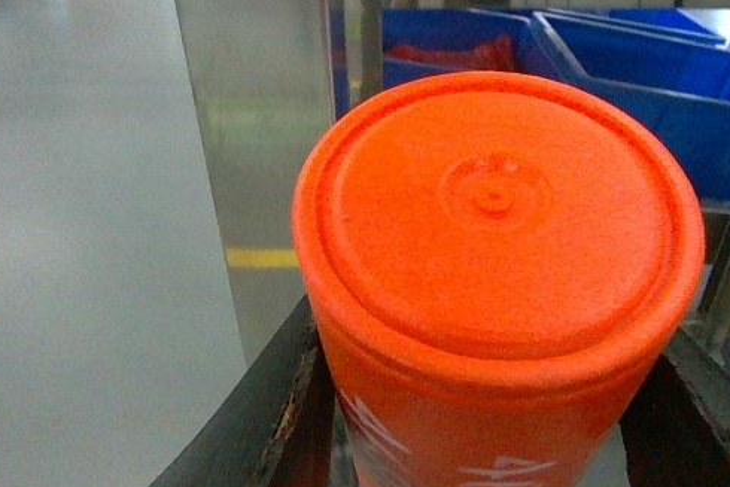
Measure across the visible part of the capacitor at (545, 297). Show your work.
Real size ~ 4.0 cm
Endpoints: (309, 297), (693, 297)
Size in the image = 693 - 309 = 384 px
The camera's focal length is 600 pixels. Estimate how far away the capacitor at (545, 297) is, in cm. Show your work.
Distance from the camera = focal length * real size / size in the image = 600 * 4.0 / 384 = 6.2 cm
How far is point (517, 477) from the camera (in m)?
0.070
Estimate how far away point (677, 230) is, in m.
0.066
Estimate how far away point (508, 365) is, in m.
0.058
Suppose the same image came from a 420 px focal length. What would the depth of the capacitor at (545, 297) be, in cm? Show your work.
Distance from the camera = focal length * real size / size in the image = 420 * 4.0 / 384 = 4.4 cm
